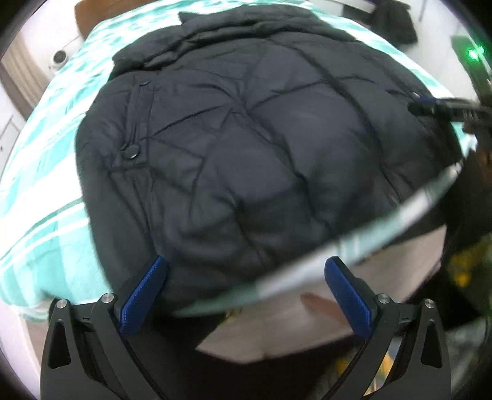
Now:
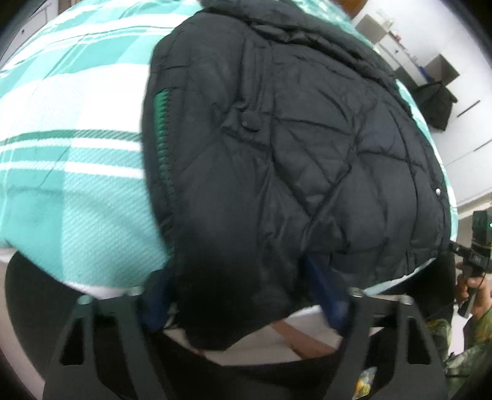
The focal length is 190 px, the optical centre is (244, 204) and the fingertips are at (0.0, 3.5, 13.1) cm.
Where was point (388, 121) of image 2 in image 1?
[283, 59]
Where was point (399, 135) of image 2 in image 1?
[307, 63]
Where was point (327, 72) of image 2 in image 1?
[207, 62]
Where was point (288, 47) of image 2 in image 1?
[173, 64]
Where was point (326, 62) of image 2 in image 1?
[209, 53]
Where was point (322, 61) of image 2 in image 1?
[204, 54]
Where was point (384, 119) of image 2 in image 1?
[276, 61]
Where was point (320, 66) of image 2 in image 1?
[199, 61]
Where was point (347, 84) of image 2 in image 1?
[231, 57]
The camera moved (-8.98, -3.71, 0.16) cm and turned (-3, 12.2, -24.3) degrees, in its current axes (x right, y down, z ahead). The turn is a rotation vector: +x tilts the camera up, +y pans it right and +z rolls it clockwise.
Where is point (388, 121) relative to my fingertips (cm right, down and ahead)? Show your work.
Match in image 1: (283, 59)
Lens distortion: too large to triangulate
Estimated depth ~ 14.1 cm
Right of the camera ~ 15.0 cm
Down from the camera ~ -8.7 cm
From the fingertips = (right, down, depth) - fingertips = (15.0, -8.7, 14.1) - (0.0, 3.5, 13.1) = (15.0, -12.2, 1.0) cm
If I closed now, would that point be between the fingertips? no
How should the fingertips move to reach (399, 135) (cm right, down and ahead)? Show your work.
Match in image 1: (307, 63)
Lens distortion: too large to triangulate
Estimated depth ~ 14.5 cm
Right of the camera ~ 17.0 cm
Down from the camera ~ -7.6 cm
From the fingertips = (right, down, depth) - fingertips = (17.0, -7.6, 14.5) - (0.0, 3.5, 13.1) = (17.0, -11.1, 1.4) cm
If I closed now, would that point be between the fingertips? no
